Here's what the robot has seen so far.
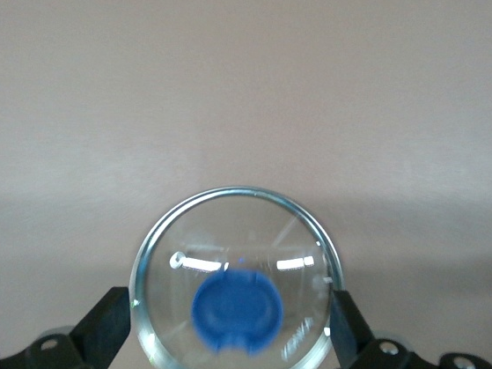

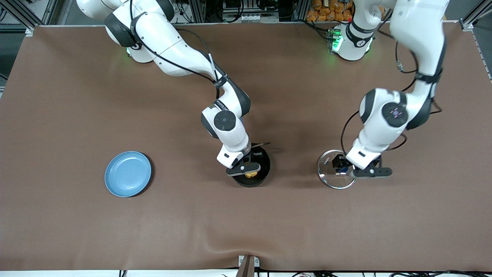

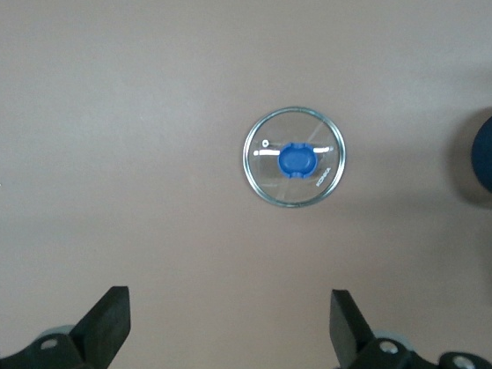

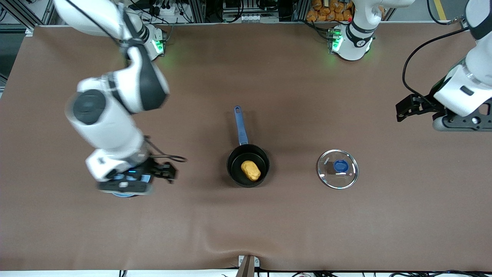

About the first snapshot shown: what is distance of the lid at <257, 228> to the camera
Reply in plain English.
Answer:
I'd say 28.7 cm.
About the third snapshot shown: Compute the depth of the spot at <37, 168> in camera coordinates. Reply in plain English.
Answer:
60.7 cm or so.
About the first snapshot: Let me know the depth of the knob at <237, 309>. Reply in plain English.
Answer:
23.1 cm.
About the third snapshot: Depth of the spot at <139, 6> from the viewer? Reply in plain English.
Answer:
Its depth is about 55.9 cm.
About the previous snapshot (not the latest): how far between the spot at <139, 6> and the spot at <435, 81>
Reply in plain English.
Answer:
I get 50.4 cm.
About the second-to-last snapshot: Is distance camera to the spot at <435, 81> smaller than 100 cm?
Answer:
Yep
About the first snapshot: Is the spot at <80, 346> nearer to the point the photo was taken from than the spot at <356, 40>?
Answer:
Yep
